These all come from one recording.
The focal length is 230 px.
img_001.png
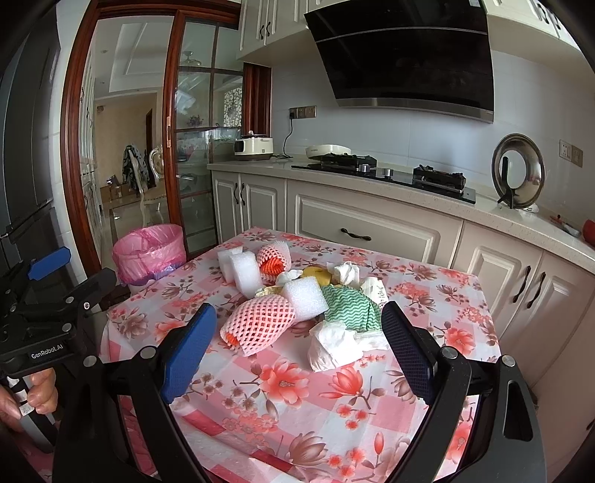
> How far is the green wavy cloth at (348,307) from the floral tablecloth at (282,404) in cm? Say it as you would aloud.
twenty centimetres
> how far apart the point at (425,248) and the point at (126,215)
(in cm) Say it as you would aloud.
four hundred twenty-six centimetres
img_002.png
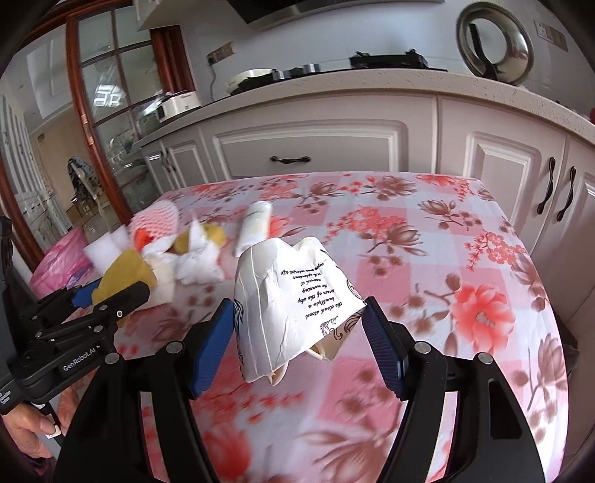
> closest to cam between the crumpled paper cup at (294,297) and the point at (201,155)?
the crumpled paper cup at (294,297)
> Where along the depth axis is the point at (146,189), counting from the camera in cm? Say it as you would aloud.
one hundred thirty-five centimetres
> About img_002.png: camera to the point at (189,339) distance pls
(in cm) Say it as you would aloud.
eight centimetres
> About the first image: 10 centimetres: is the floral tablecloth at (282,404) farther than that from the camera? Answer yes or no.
yes
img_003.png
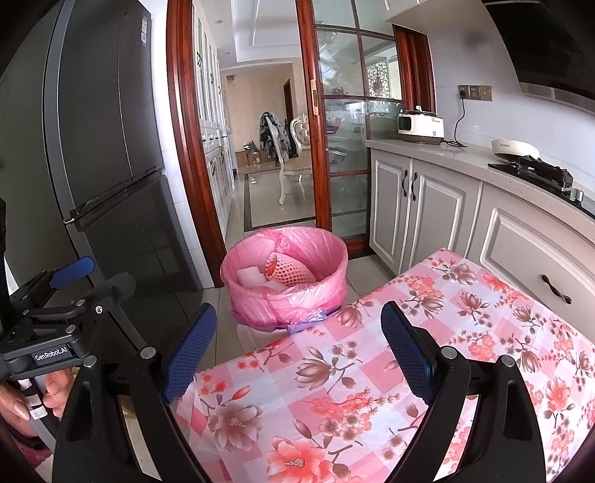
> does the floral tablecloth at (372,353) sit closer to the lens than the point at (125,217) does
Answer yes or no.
yes
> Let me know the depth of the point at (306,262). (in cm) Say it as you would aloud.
fifty-five centimetres
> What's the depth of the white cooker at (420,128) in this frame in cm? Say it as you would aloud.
ninety-nine centimetres
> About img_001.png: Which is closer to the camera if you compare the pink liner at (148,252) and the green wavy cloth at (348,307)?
the green wavy cloth
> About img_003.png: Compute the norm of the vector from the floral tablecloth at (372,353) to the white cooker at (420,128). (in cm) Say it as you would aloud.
one hundred eighteen centimetres
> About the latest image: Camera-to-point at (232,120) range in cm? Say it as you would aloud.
four hundred eighty-one centimetres
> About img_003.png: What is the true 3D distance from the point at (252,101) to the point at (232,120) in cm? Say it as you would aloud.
sixty-seven centimetres
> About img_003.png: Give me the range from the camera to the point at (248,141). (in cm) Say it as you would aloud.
five hundred sixteen centimetres
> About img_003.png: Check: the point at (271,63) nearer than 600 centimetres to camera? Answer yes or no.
yes
